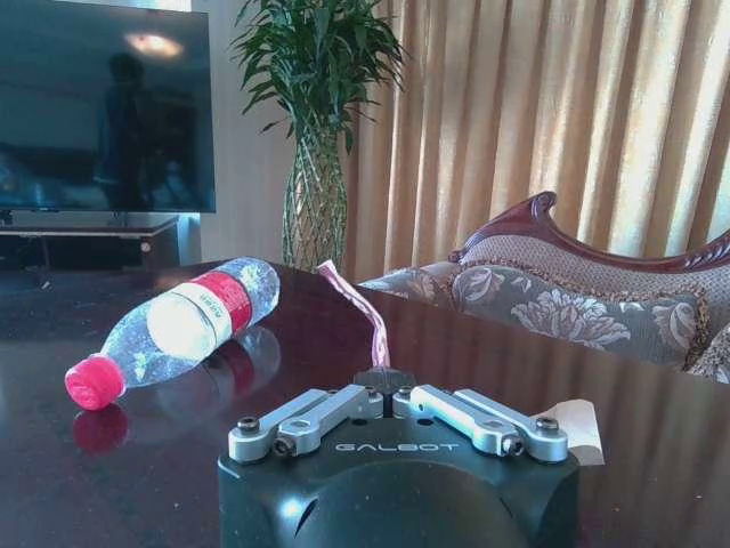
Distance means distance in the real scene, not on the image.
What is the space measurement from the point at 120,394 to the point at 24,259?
2.344m

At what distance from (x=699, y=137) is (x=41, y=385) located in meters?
2.112

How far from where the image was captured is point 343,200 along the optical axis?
2107 millimetres

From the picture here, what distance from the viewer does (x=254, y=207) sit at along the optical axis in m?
2.841

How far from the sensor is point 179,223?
2.542 meters

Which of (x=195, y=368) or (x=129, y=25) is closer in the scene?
(x=195, y=368)

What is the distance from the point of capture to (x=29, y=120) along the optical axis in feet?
6.494

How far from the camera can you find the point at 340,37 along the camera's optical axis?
1776 mm

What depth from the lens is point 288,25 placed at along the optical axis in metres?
1.827

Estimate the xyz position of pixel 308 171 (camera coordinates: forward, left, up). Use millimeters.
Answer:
(2035, 235, 478)

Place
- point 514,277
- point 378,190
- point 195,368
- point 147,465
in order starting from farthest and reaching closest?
point 378,190, point 514,277, point 195,368, point 147,465

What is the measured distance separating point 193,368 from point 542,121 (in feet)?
6.885

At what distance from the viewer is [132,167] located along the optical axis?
2.163 metres

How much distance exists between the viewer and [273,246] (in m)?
3.007

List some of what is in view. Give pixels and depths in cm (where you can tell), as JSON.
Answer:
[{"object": "wrapper", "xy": [380, 339]}, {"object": "bottle", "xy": [175, 329], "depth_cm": 32.9}]

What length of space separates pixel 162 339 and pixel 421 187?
2.268 metres

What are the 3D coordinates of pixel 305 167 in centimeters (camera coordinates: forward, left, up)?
(203.6, 25.0, 50.0)

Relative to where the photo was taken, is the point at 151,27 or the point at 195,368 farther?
the point at 151,27
